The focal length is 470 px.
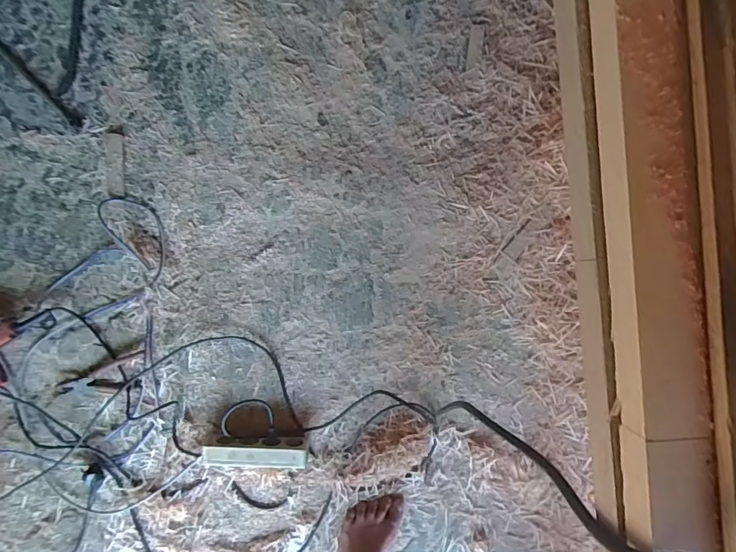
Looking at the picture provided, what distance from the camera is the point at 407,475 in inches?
37.38

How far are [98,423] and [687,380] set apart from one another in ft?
3.377

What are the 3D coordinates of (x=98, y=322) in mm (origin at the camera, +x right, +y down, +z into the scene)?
(-538, 93, 935)

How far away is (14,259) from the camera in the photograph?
95.0 cm

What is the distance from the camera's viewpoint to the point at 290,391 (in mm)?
941

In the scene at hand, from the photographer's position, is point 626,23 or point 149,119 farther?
point 149,119

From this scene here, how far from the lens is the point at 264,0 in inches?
36.43

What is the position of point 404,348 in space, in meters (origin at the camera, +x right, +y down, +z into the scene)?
(0.075, 0.148, 0.958)

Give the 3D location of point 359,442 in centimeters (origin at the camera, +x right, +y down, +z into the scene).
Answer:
(-1.7, 33.6, 94.5)

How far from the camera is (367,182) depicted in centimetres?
94.0

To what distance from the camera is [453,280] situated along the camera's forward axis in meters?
0.949

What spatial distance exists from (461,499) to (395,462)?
0.533ft

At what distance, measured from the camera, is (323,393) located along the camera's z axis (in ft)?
3.128

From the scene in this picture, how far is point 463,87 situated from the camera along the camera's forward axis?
3.079 feet

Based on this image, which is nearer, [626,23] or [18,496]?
[626,23]

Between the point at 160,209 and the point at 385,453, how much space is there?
66.4cm

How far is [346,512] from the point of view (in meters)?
0.952

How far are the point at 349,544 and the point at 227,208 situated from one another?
0.716m

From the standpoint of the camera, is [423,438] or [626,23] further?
[423,438]

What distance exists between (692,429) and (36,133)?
1142 millimetres
